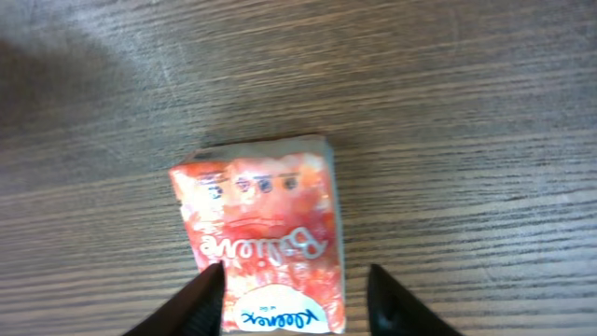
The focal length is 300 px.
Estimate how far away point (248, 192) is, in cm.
9.5
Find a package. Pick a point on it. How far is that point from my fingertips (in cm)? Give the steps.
Where the fingertips would meet: at (294, 278), depth ≈ 9.5 cm
Package: at (256, 187), depth ≈ 9.4 cm
Forward = object depth - fingertip depth = 9.4 - 9.5 = -0.1 cm
Right of the fingertips ≈ -1.2 cm
Down from the fingertips ≈ -2.9 cm
Straight-line distance = √(forward² + right² + down²) = √((-0.1)² + (-1.2)² + (-2.9)²) = 3.1 cm
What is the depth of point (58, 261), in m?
0.155
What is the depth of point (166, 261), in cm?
14.6
